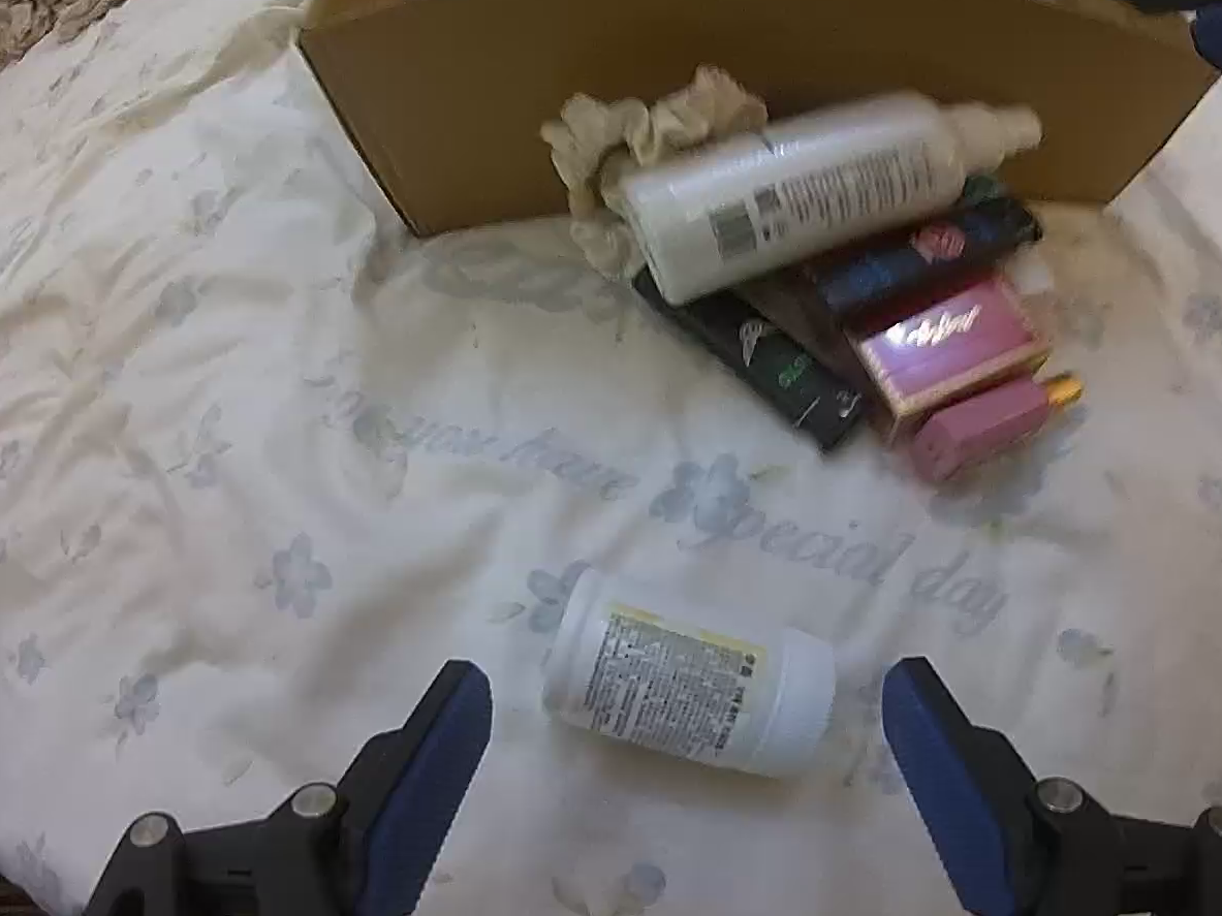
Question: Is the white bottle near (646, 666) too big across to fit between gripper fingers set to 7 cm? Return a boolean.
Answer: false

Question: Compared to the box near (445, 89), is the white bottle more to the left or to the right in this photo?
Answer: right

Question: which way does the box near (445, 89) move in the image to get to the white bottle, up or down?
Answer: down

